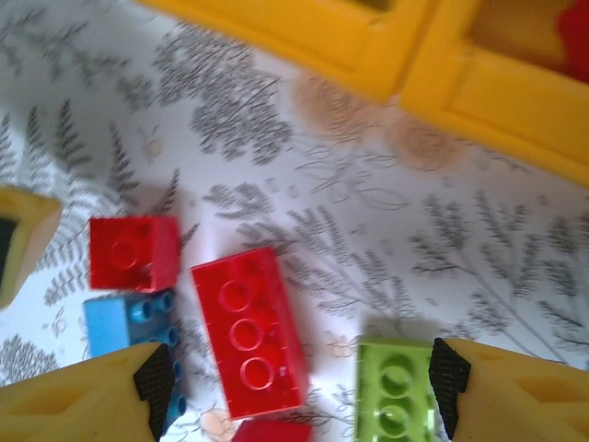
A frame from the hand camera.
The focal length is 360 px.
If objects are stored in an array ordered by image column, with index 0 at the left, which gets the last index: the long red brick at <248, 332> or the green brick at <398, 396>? the green brick
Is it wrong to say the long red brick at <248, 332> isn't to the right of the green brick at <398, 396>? no
